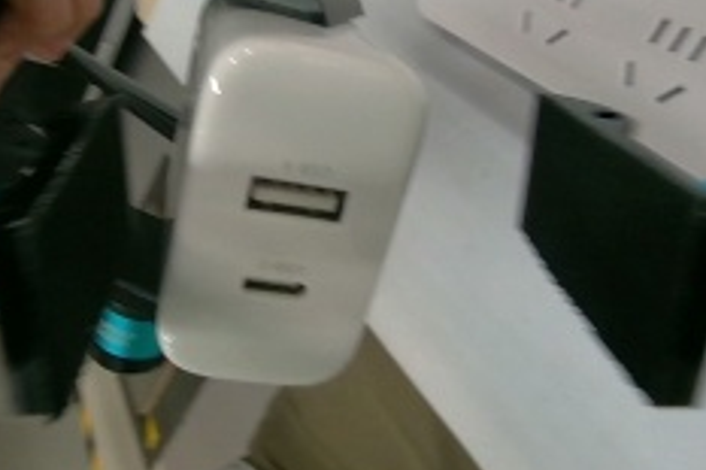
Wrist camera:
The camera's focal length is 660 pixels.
> Find the true width of the white charger block at (301,134).
28 millimeters
